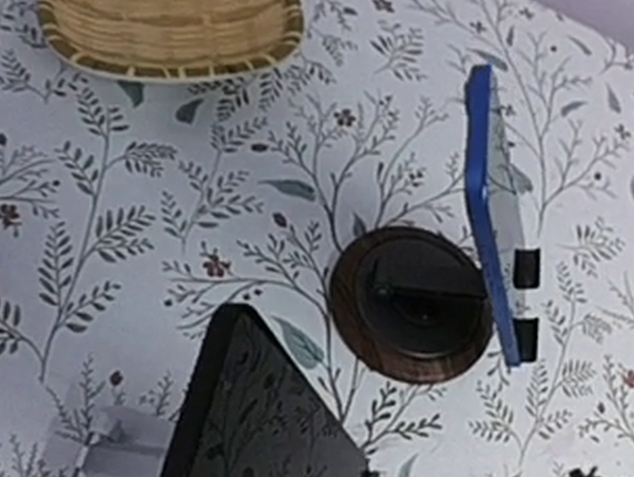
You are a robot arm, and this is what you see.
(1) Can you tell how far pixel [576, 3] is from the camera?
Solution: About 61 cm.
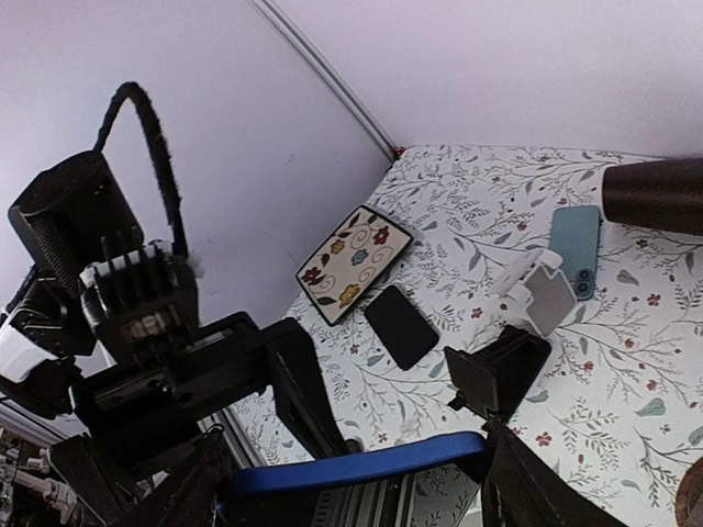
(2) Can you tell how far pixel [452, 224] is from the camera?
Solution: About 61 cm.
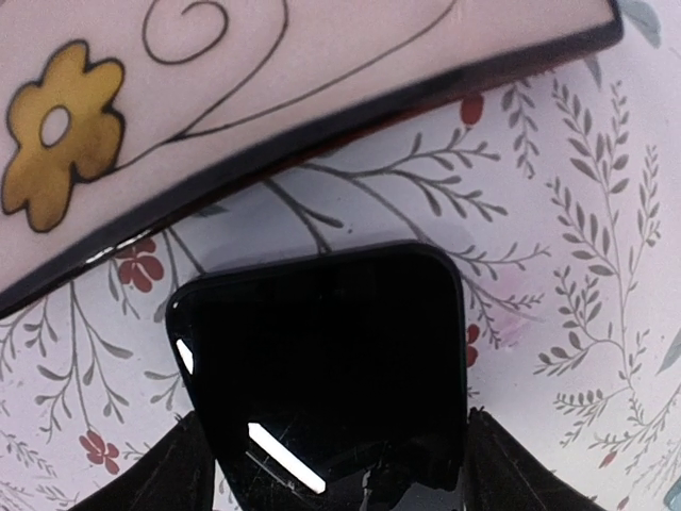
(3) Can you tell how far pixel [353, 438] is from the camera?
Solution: About 9 cm.
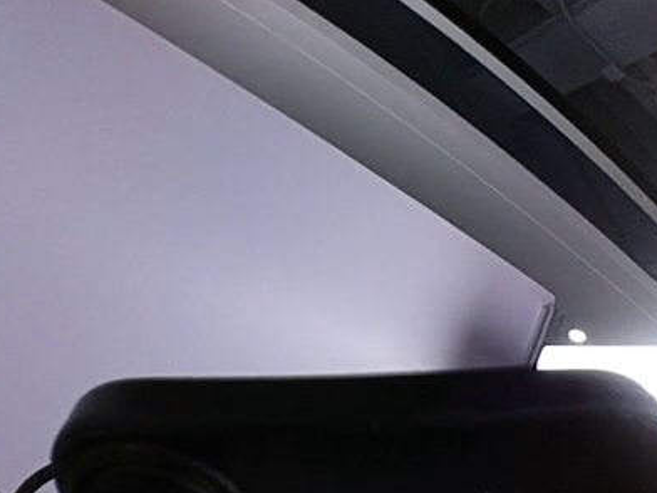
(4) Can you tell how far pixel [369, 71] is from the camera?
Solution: About 223 cm.
